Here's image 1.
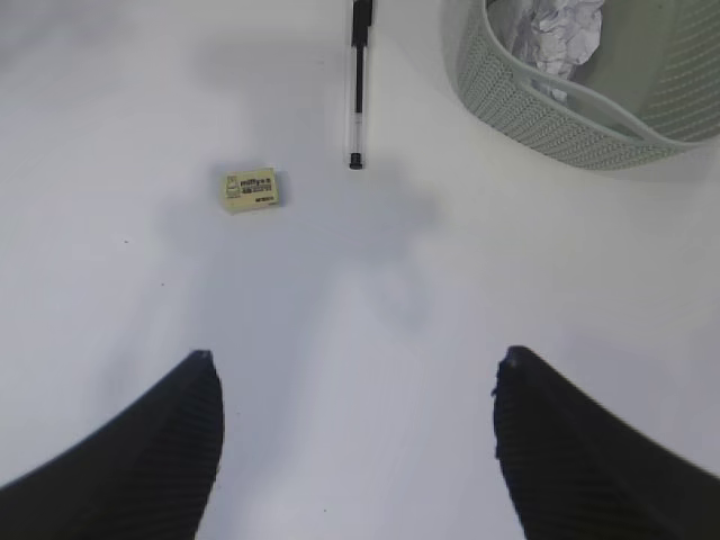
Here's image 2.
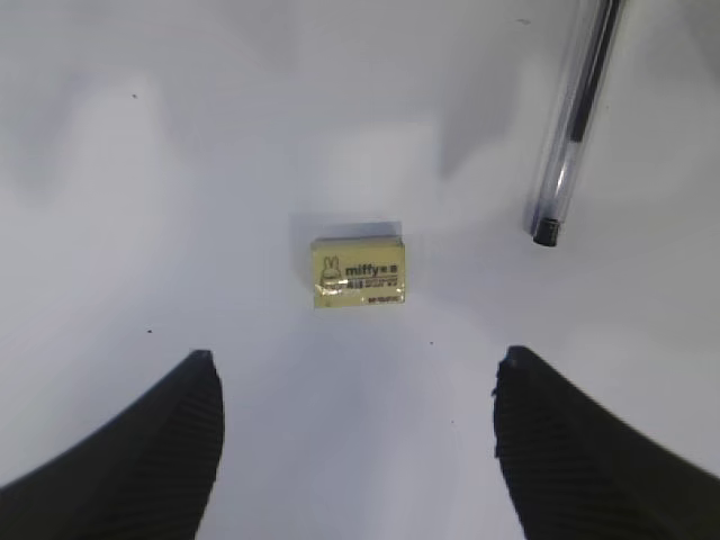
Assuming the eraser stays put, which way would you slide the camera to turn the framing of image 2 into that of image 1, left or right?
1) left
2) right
2)
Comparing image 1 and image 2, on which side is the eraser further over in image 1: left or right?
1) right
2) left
2)
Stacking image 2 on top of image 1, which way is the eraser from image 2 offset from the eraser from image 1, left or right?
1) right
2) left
1)
